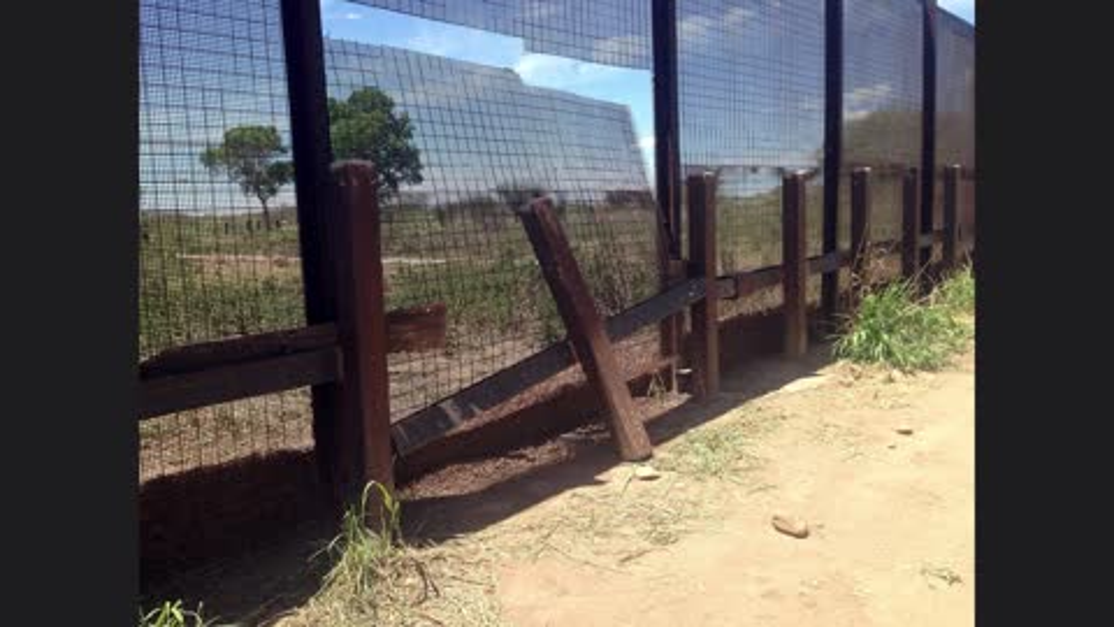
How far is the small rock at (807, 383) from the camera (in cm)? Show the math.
Edge pixels: (780, 389), (829, 377)
Actual span ≈ 32.9 cm
Apparent span = √((829 − 780)² + (389 − 377)²) = 50 px
Focal length ≈ 960 px
Distance = focal length × actual span ÷ apparent span = 960 × 32.9 ÷ 50 = 631.7 cm
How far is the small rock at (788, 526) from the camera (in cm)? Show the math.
Edge pixels: (770, 519), (809, 534)
Actual span ≈ 16.1 cm
Apparent span = √((809 − 770)² + (534 − 519)²) = 42 px
Distance = focal length × actual span ÷ apparent span = 960 × 16.1 ÷ 42 = 368.0 cm
